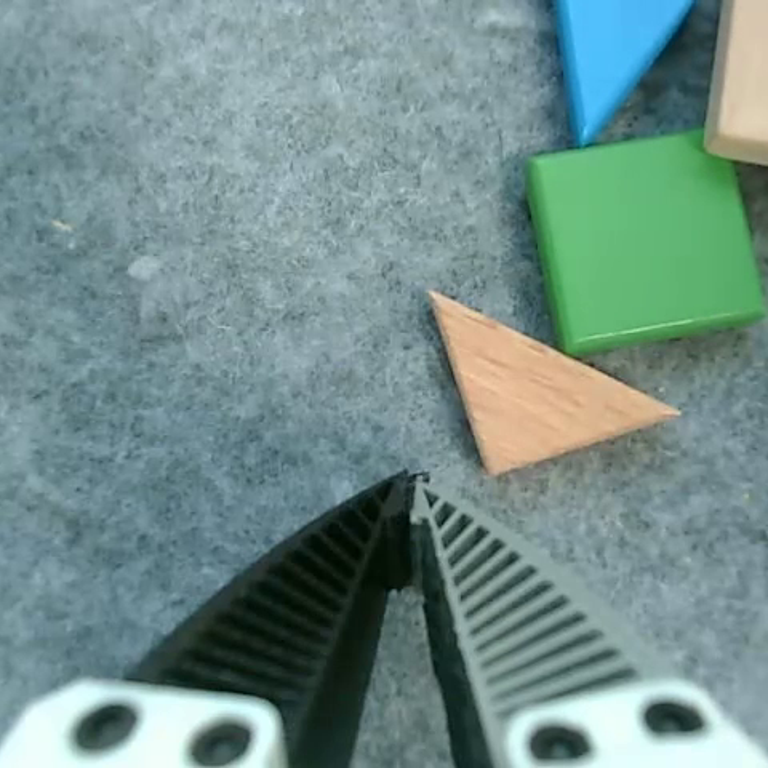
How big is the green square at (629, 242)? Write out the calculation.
Actual span ≈ 3.6 cm
Endpoints: (541, 259), (746, 221)
Span in pixels = √((746 − 541)² + (259 − 221)²) = 208 px
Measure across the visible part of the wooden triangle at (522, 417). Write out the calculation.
Actual span ≈ 2.4 cm
Endpoints: (495, 474), (555, 350)
Span in pixels = √((555 − 495)² + (474 − 350)²) = 138 px
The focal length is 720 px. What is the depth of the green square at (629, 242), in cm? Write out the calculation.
Distance = focal length × actual span ÷ span in pixels = 720 × 3.6 ÷ 208 = 12.5 cm
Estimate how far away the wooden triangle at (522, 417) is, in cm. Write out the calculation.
Distance = focal length × actual span ÷ span in pixels = 720 × 2.4 ÷ 138 = 12.5 cm
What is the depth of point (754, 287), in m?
0.125
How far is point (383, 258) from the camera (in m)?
0.138
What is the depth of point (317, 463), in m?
0.136
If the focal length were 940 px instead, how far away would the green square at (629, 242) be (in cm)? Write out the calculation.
Distance = focal length × actual span ÷ span in pixels = 940 × 3.6 ÷ 208 = 16.3 cm
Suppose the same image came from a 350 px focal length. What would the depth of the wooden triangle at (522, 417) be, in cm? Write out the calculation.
Distance = focal length × actual span ÷ span in pixels = 350 × 2.4 ÷ 138 = 6.1 cm
